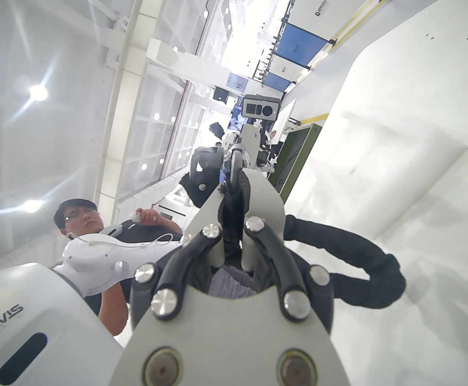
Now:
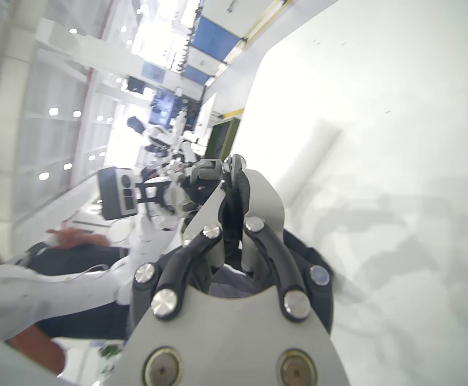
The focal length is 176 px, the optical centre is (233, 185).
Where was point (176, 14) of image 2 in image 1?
[262, 25]
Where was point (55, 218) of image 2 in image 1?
[147, 200]
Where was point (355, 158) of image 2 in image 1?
out of view
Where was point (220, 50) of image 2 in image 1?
[304, 56]
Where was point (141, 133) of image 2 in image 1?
[220, 137]
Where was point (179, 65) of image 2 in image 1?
[260, 74]
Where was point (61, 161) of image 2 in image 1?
[158, 156]
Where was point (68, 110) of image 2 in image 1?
[167, 115]
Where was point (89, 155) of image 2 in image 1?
[178, 153]
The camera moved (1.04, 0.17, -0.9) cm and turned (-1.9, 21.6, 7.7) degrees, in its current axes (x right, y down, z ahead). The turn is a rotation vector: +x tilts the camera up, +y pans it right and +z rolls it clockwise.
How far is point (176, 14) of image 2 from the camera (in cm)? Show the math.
In image 1: (262, 25)
Lens distortion: too large to triangulate
Depth ≈ 432.6 cm
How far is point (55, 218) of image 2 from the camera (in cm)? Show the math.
In image 1: (147, 200)
Lens distortion: too large to triangulate
Depth ≈ 400.1 cm
